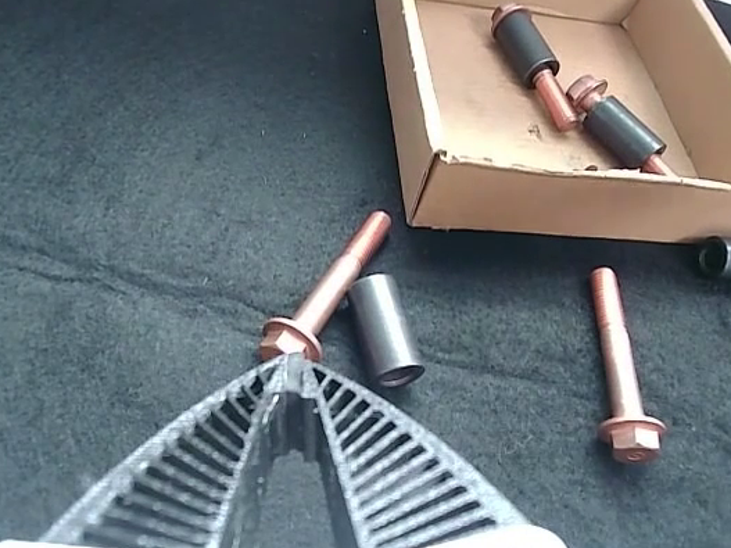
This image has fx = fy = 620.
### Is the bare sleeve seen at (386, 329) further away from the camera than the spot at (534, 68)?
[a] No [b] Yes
a

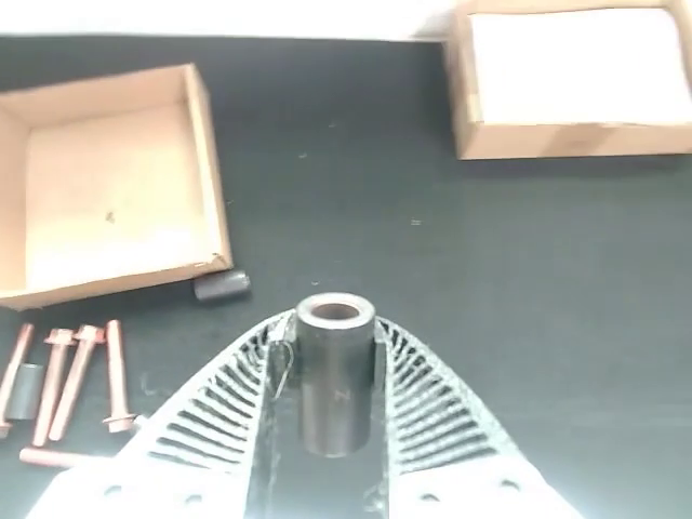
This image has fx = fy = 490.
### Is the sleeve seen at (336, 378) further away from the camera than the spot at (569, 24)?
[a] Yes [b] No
b

